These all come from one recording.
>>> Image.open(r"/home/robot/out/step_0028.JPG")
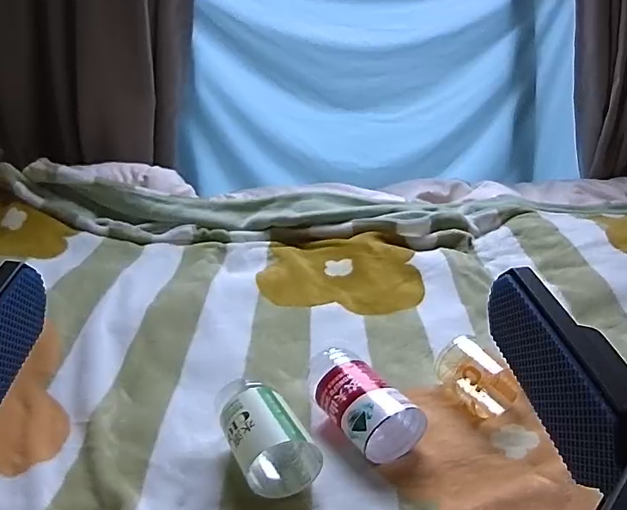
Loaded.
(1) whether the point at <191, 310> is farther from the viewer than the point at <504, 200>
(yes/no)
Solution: No
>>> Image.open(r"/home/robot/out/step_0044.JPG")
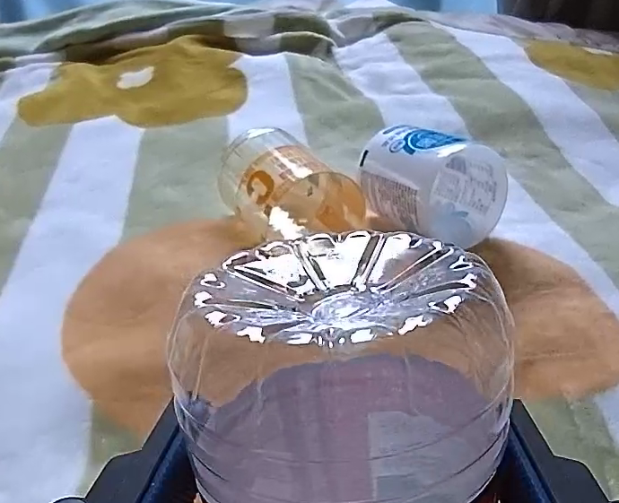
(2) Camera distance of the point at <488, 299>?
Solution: About 3.4 inches
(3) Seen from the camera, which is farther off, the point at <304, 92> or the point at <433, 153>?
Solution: The point at <304, 92>
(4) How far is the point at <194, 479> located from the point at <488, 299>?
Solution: About 2.6 inches
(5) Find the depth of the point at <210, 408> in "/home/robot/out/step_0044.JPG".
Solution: About 3.3 inches
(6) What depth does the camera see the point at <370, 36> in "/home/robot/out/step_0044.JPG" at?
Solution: About 26.5 inches
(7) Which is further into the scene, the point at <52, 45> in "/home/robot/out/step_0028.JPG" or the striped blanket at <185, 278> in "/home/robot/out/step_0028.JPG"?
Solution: The point at <52, 45> in "/home/robot/out/step_0028.JPG"
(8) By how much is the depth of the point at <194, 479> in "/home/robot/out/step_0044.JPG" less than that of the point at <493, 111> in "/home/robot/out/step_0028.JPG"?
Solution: 48.4 inches
